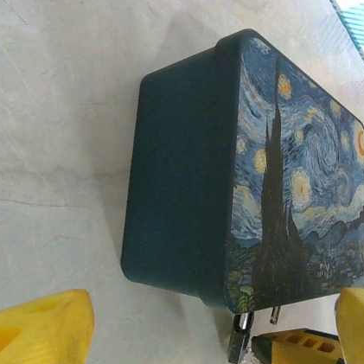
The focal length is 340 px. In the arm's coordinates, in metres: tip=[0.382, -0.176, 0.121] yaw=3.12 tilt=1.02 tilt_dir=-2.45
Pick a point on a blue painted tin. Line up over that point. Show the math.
Blue painted tin: pixel (199, 169)
Going straight down, the gripper lands at: (47, 277)
Gap right in the picture: about 0.039 m
Gap up in the picture: about 0.048 m
Picture right, in the arm's axes = (cos(yaw), sin(yaw)) = (cos(3.12), sin(3.12)) = (-1.000, 0.022)
Picture up, in the arm's axes = (-sin(yaw), cos(yaw)) = (-0.022, -1.000)
Move = gap right * picture right + gap up * picture up = 0.039 * (-1.000, 0.022) + 0.048 * (-0.022, -1.000) = (-0.040, -0.047) m
Goal = tip + move = (0.382, -0.176) + (-0.040, -0.047) = (0.342, -0.223) m
Length of the move = sqrt((-0.040)^2 + (-0.047)^2) = 0.062 m
Already lined up (within 0.02 m)? 0.062 >= 0.02, so no
